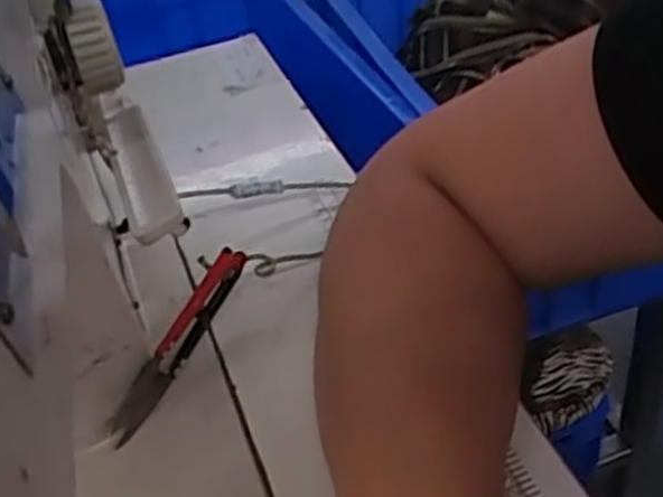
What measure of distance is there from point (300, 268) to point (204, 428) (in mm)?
103

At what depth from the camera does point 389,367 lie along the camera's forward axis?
297mm

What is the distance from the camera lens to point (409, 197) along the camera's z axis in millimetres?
344

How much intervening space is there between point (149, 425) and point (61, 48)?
0.544 feet

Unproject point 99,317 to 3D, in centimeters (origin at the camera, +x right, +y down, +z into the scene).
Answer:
(-9.2, 2.7, 33.3)

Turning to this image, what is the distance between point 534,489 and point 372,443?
78mm

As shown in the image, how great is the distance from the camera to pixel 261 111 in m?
0.642

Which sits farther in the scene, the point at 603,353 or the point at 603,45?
the point at 603,353

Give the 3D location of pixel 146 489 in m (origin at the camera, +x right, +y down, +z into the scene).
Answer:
(-0.076, 0.099, 0.344)

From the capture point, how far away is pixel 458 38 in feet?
2.759

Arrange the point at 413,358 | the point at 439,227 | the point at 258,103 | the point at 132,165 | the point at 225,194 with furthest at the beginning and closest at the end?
the point at 258,103 → the point at 225,194 → the point at 132,165 → the point at 439,227 → the point at 413,358

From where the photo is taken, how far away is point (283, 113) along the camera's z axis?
0.671m

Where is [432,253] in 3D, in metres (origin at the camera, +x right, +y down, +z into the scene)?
(0.039, 0.002, 0.324)

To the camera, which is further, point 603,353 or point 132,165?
point 603,353

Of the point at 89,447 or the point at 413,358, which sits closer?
the point at 413,358

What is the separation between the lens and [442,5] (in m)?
0.878

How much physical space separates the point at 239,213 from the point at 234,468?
0.173m

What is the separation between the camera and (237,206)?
1.567 feet

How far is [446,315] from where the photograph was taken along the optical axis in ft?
1.009

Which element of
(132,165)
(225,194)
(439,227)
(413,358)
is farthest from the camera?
(225,194)

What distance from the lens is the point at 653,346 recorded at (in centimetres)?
90.6

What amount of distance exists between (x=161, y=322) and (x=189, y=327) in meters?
0.039

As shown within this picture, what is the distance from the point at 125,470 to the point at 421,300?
14.8cm
